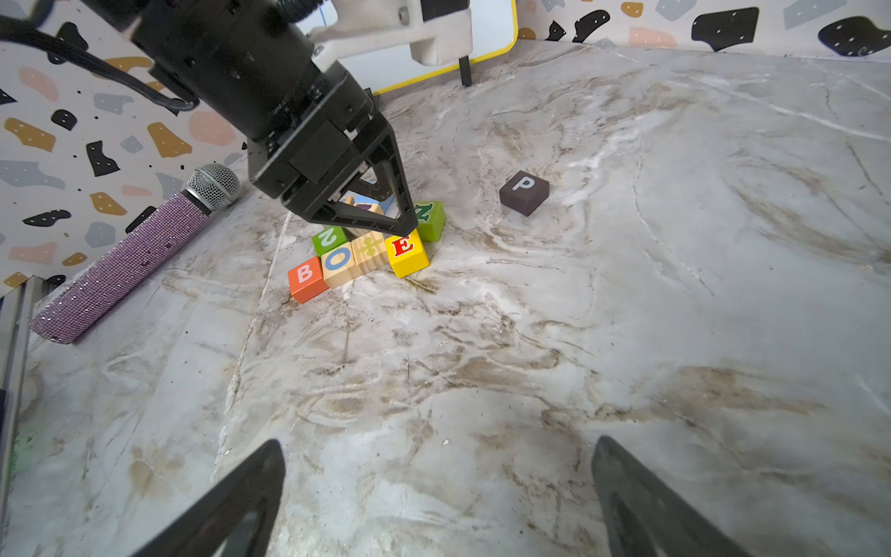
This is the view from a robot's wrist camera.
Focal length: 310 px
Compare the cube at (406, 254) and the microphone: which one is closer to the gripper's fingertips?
The cube.

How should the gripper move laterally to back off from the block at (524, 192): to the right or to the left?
Left.

